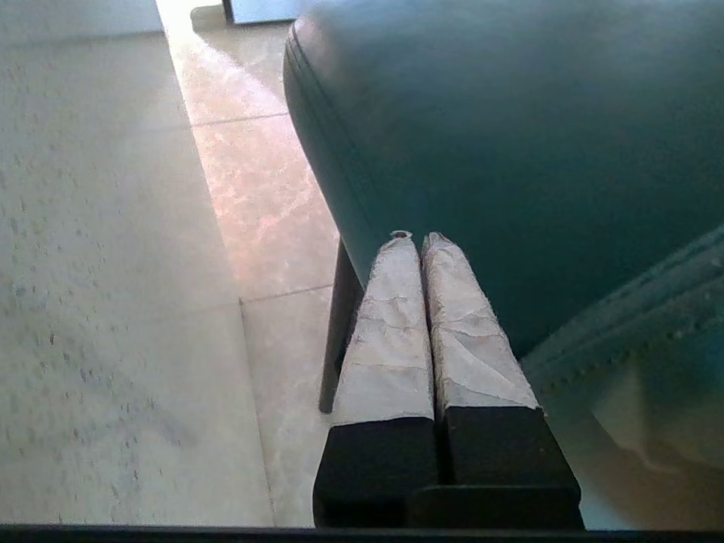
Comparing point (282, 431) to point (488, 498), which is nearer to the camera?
point (488, 498)

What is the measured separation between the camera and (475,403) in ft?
0.268

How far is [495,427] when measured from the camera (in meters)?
0.077

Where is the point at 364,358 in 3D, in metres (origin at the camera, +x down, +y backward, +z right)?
(0.017, -0.095, 0.001)

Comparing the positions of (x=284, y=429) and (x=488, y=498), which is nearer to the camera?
(x=488, y=498)

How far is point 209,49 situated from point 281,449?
52.33 inches

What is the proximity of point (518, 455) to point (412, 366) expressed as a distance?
0.026m

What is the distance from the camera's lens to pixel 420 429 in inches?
3.08

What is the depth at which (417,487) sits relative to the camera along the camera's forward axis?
0.068 meters

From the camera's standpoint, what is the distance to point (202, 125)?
4.363ft

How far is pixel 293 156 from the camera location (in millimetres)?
1262

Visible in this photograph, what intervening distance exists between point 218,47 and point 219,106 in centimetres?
32.6

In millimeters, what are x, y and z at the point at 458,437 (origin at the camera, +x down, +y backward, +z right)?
(26, -75, 15)

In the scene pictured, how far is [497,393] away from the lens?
83 millimetres

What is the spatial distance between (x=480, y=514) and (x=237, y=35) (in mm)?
1824

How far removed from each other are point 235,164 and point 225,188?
0.097 m

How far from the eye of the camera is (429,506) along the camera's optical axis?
0.064 m

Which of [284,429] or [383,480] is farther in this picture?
[284,429]

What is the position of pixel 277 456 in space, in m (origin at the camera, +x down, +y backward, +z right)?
(0.282, -0.745, -0.127)

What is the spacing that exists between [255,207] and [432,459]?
3.602 ft

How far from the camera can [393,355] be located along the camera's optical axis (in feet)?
0.312
